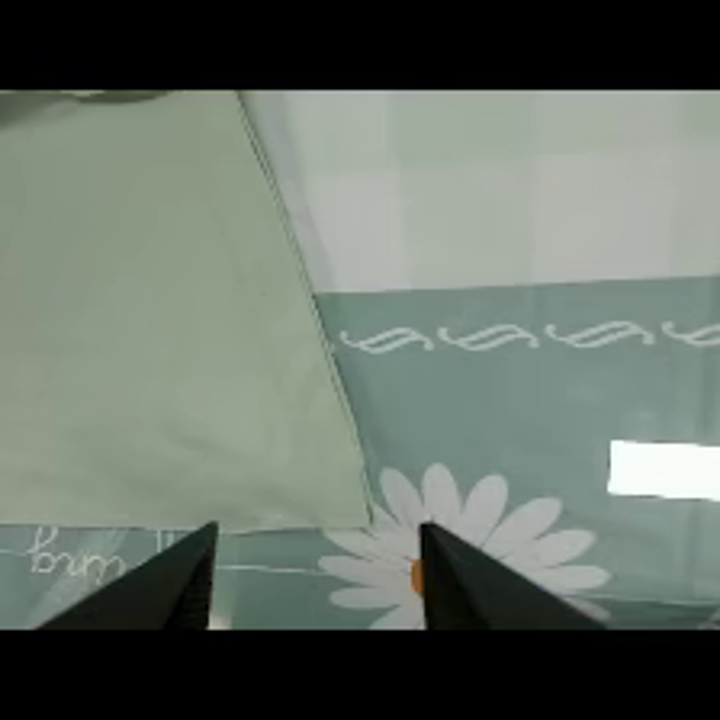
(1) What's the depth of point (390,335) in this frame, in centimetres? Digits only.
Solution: 26.5
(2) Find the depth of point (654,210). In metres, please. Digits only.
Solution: 0.220
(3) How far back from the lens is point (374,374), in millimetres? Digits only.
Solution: 275
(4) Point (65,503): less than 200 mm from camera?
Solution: No.
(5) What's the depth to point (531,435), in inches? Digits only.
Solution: 10.6
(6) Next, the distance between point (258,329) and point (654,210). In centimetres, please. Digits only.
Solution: 13.8
